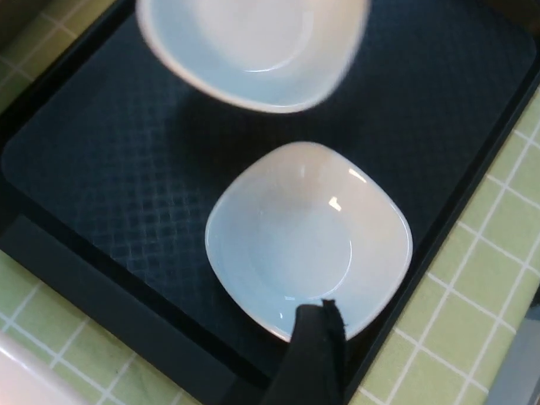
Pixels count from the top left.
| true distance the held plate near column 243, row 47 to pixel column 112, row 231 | 6.0 in |
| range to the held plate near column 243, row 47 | 13.5 in |
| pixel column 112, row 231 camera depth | 14.5 in |
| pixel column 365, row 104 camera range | 16.5 in |
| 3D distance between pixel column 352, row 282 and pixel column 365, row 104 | 5.7 in |
